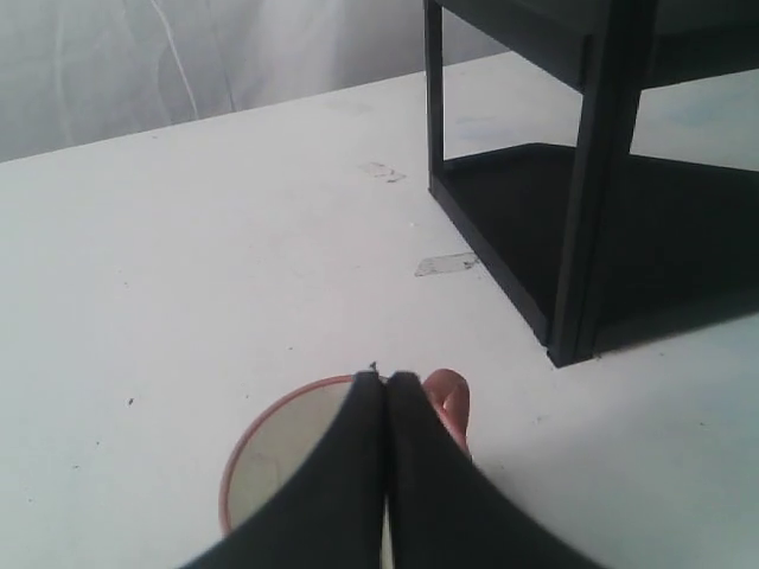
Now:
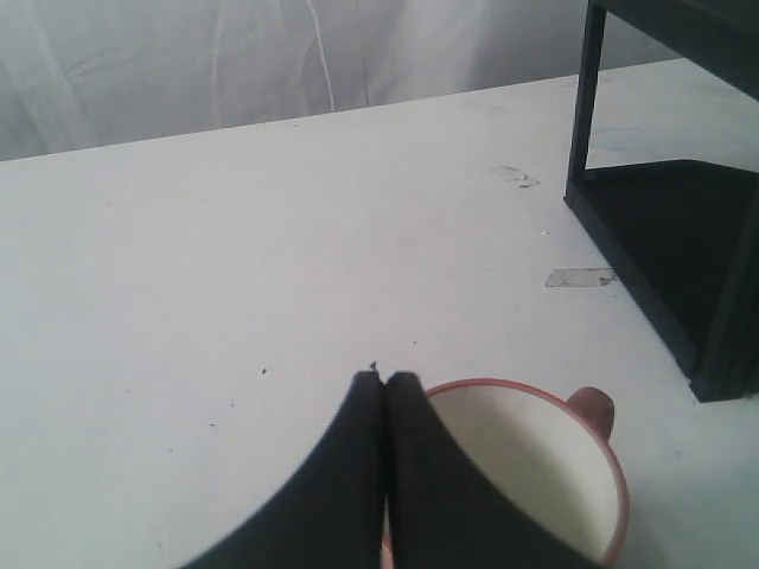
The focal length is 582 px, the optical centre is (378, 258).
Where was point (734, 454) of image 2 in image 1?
[587, 412]
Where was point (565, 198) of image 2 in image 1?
[429, 189]
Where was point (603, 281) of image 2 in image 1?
[466, 265]
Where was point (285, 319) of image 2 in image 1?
[153, 342]
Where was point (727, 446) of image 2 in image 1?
[581, 405]
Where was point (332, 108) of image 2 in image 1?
[196, 115]
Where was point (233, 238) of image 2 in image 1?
[91, 263]
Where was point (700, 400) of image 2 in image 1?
[556, 366]
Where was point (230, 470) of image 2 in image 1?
[98, 511]
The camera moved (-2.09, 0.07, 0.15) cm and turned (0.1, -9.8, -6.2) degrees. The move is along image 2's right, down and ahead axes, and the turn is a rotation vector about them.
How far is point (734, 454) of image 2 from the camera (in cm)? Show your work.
Same point in image 1: (587, 412)
Lens distortion: small
Corrected for the turn = (587, 412) rotated by (-0.1, 9.8, 6.2) degrees = (688, 454)
Parallax in x = 688 − 734 = -46 px
Pixels from centre = 688 − 378 = 310 px
Depth = (focal length × move right − pixels from centre × move ahead) ÷ parallax = (582 × (-2.09) − 310 × 0.15) ÷ (-46) = (-1216.38 − 46.5) ÷ (-46) = -1262.88 ÷ (-46) = 27.5 cm
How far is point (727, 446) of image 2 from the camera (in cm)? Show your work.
Same point in image 1: (581, 405)
Lens distortion: small
Corrected for the turn = (581, 405) rotated by (-0.1, 9.8, 6.2) degrees = (682, 446)
Parallax in x = 682 − 727 = -45 px
Pixels from centre = 682 − 378 = 304 px
Depth = (focal length × move right − pixels from centre × move ahead) ÷ parallax = (582 × (-2.09) − 304 × 0.15) ÷ (-45) = (-1216.38 − 45.6) ÷ (-45) = -1261.98 ÷ (-45) = 28.0 cm
